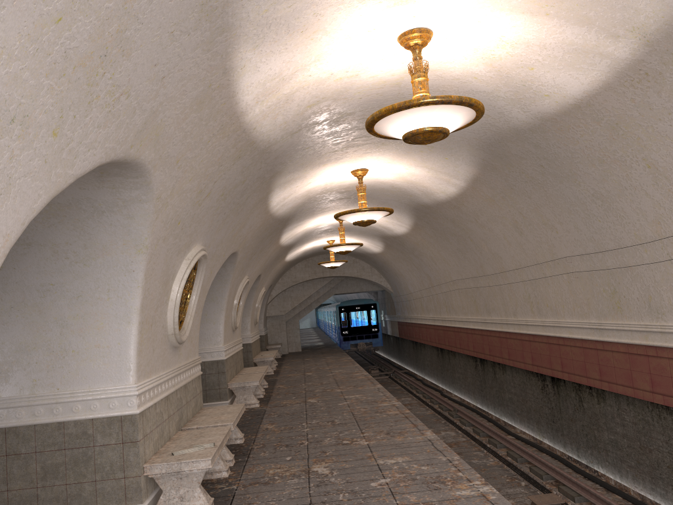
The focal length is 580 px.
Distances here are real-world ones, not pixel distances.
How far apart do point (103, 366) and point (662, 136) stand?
5.46 m

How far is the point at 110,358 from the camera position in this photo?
17.2 ft

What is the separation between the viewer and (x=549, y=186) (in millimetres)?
7583

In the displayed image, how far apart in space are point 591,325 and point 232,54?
6.46m

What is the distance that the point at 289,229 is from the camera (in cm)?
1352

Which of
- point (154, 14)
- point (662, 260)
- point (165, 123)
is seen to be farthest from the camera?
point (662, 260)

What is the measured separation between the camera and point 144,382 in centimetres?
545

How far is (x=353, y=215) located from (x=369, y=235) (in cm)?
804

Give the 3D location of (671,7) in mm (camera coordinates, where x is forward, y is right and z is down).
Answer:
(4035, 2318, -1695)

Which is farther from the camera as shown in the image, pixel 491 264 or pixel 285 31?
pixel 491 264

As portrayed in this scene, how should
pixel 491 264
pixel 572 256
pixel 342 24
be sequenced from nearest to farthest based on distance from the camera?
pixel 342 24, pixel 572 256, pixel 491 264

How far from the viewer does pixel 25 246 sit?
16.0ft

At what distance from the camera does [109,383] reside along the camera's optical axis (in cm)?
523

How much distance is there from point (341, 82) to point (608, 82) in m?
2.42

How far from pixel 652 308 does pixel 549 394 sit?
152 inches

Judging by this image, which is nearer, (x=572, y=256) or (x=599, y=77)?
(x=599, y=77)

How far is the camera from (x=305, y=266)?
2401 centimetres

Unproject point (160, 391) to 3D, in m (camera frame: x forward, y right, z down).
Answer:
(6.07, -1.83, 1.45)

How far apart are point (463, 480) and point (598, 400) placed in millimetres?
3823

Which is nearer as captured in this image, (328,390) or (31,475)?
(31,475)

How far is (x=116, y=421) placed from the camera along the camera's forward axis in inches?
204

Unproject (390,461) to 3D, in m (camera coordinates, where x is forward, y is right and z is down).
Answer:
(6.46, 0.60, 2.32)

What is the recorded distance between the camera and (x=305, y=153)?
7.75 meters
